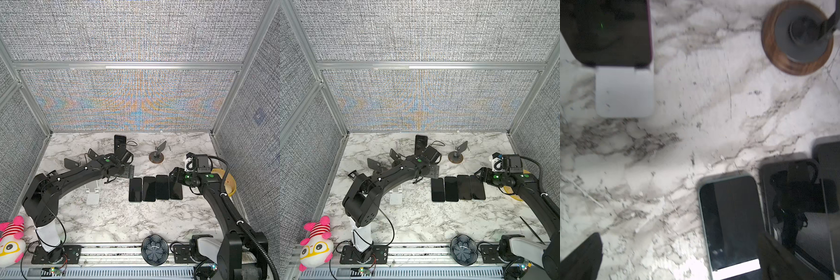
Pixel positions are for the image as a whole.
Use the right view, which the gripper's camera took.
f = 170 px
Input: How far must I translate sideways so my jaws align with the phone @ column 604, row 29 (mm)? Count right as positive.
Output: -56
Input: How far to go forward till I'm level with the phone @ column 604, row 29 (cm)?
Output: 9.2
